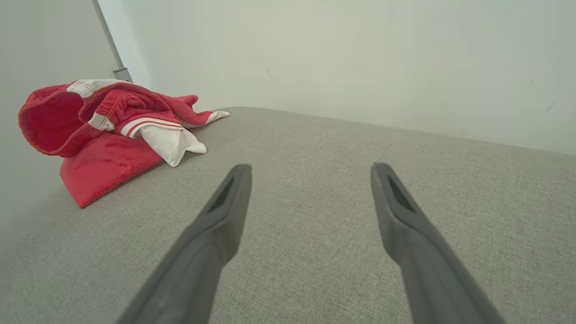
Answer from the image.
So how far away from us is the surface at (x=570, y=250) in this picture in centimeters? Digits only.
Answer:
19
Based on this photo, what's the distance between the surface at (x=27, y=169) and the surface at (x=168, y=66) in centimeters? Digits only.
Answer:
48
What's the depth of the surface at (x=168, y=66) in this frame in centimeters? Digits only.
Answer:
97
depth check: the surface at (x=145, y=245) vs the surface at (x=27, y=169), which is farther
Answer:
surface at (x=27, y=169)
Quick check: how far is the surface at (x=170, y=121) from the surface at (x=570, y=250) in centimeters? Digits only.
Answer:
43
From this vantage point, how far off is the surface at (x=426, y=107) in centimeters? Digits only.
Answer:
51
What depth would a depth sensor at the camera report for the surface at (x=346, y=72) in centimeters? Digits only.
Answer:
58
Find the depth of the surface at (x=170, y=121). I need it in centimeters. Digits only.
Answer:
41
